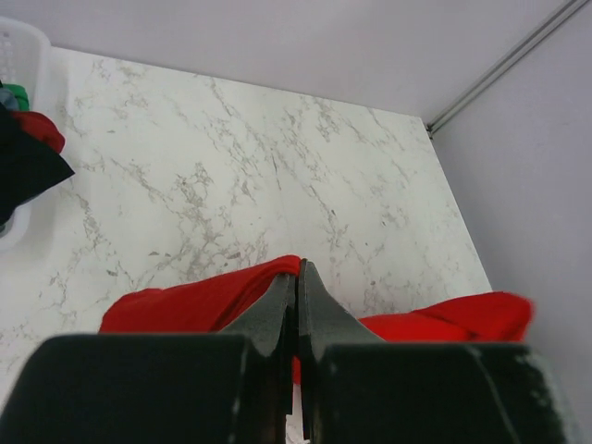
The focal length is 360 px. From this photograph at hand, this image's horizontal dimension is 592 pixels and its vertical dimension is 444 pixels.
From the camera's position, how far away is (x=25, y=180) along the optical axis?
402 millimetres

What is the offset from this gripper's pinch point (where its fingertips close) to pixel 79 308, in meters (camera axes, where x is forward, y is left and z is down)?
(0.325, 0.292, 0.094)

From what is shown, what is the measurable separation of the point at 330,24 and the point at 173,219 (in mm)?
483

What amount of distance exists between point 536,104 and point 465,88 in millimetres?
189

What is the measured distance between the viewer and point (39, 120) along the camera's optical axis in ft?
1.43

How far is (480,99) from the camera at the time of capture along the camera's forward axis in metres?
0.97

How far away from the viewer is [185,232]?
1.921ft

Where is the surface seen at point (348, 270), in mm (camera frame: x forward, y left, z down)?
(699, -91, 90)

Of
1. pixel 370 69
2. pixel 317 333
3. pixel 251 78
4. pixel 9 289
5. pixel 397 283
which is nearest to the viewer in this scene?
pixel 317 333

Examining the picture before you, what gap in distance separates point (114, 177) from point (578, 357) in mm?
986

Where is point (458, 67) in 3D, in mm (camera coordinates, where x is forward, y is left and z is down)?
(893, -391, -389)

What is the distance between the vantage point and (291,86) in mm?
837

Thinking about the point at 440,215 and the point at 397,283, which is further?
the point at 440,215

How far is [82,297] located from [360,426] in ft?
1.80

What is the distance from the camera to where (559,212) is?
803 mm

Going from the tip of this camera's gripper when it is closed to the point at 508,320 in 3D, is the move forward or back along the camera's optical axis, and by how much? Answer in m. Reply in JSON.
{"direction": "forward", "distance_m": 0.245}

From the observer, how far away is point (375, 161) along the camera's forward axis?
87.8 cm

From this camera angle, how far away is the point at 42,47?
0.50 m

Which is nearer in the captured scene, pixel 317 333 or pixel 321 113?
pixel 317 333

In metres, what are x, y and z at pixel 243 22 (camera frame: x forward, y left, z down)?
(0.664, 0.106, -0.371)

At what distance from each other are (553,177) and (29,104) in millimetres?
994

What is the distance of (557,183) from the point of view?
2.647 ft

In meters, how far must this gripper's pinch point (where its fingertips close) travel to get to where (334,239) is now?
0.57

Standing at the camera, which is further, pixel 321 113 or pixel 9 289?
pixel 321 113

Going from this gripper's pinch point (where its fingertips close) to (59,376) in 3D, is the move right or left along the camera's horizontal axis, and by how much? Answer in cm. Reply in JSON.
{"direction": "left", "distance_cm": 2.0}

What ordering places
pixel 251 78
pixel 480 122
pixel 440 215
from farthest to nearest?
pixel 480 122 → pixel 440 215 → pixel 251 78

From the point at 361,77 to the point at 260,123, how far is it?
0.28 m
